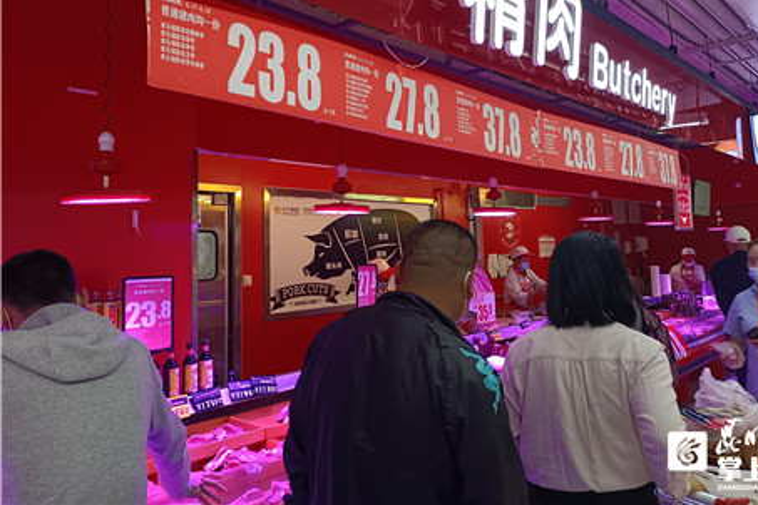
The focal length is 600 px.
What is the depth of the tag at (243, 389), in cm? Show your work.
Edges: (228, 393), (253, 387)
Physical size: about 11.3 cm
Apparent size = sqrt((253 - 228)^2 + (393 - 387)^2) = 26 px
Depth = focal length * physical size / apparent size = 600 * 11.3 / 26 = 260.8 cm
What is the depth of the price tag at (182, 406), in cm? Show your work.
Edges: (177, 396), (185, 418)
Physical size: about 9.4 cm
Apparent size = sqrt((185 - 177)^2 + (418 - 396)^2) = 23 px
Depth = focal length * physical size / apparent size = 600 * 9.4 / 23 = 245.2 cm
